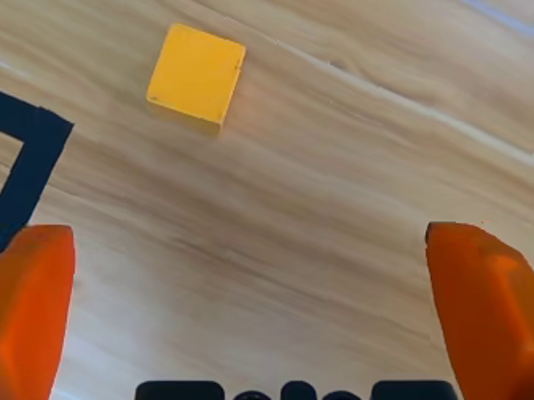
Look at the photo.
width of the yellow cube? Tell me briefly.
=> Looks like 0.039 m.
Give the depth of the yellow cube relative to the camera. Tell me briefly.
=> 0.297 m.
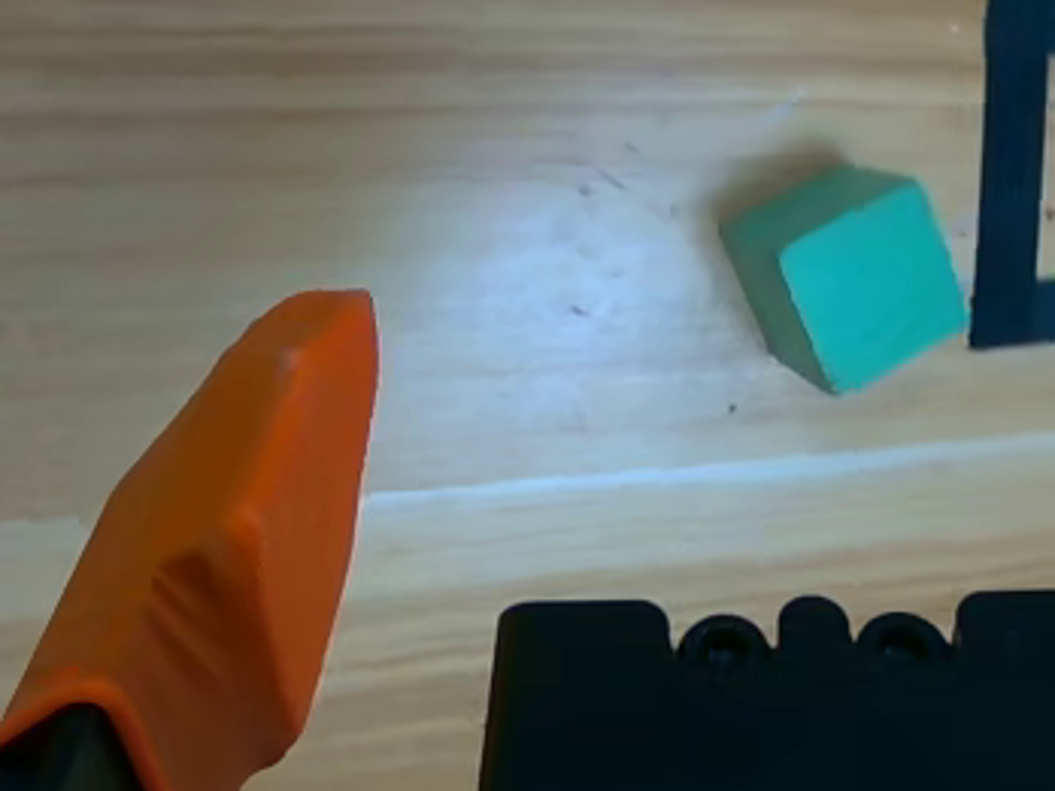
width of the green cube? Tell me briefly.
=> Looks like 0.051 m.
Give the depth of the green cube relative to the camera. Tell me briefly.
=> 0.280 m.
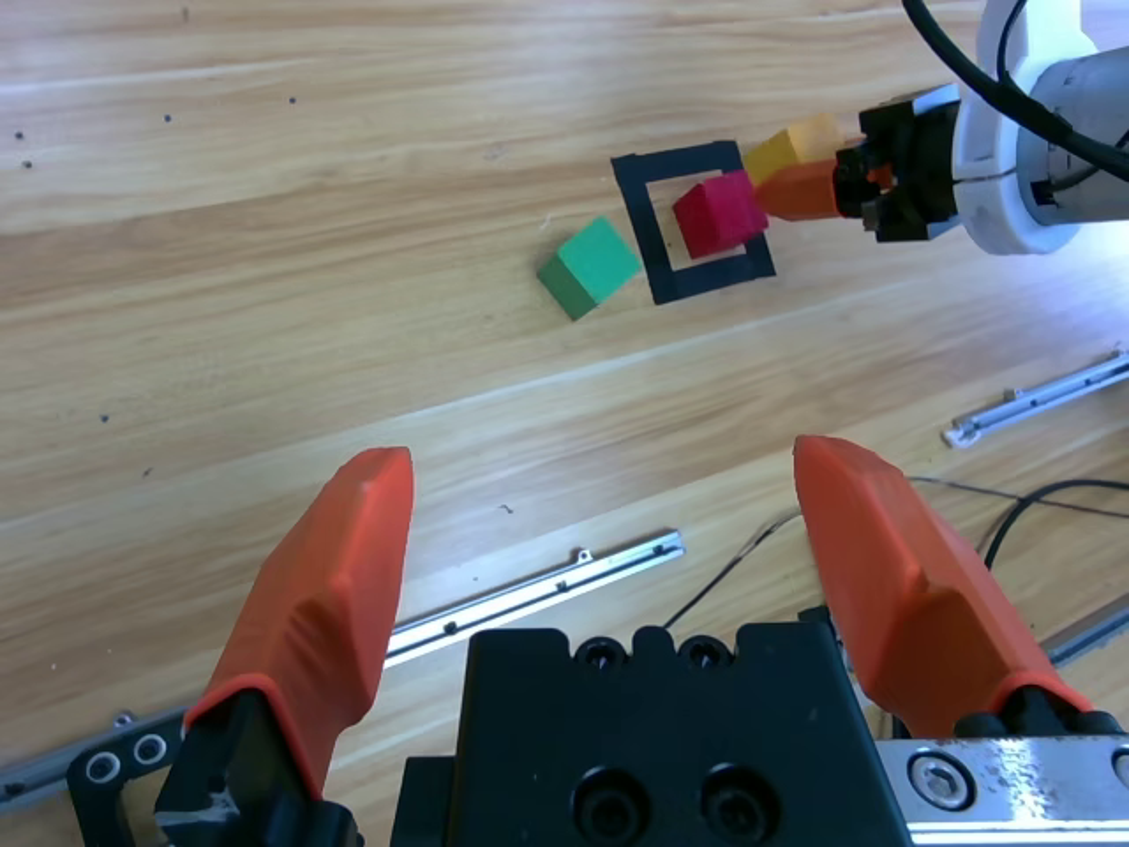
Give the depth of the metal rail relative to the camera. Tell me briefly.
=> 0.405 m.
